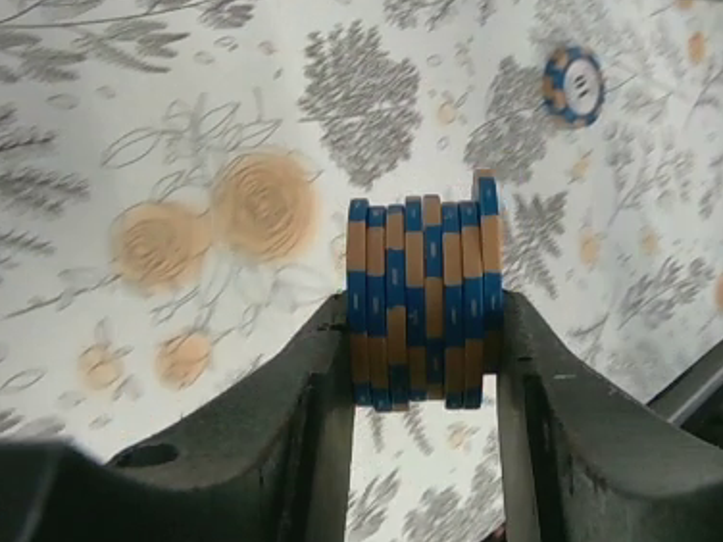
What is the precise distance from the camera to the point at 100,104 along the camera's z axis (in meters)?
0.233

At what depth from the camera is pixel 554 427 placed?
84 millimetres

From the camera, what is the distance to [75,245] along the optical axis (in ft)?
0.763

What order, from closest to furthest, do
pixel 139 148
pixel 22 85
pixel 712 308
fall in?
pixel 22 85 < pixel 139 148 < pixel 712 308

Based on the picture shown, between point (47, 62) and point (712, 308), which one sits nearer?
point (47, 62)

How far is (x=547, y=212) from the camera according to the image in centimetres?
36.6

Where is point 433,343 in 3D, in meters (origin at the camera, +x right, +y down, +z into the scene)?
(0.012, 0.012, 0.129)

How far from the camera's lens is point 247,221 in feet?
0.875

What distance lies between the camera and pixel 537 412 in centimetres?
9.2

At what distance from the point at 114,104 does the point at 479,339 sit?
15.7 cm

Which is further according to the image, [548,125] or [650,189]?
[650,189]

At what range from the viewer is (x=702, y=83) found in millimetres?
454

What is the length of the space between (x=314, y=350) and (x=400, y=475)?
21.9cm

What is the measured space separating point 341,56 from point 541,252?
0.477ft

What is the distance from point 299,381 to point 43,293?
153mm

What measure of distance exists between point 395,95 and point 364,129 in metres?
0.021

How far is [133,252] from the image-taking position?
24.3 centimetres

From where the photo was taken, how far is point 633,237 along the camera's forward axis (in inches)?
16.36

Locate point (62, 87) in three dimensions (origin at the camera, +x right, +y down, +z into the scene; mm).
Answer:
(-87, -54, 226)

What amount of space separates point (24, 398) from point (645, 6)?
0.366 m

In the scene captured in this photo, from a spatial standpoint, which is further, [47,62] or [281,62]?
[281,62]

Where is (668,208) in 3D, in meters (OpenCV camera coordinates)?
(0.185, -0.037, 0.436)

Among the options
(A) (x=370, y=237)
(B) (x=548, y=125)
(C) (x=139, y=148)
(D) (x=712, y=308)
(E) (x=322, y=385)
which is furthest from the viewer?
(D) (x=712, y=308)
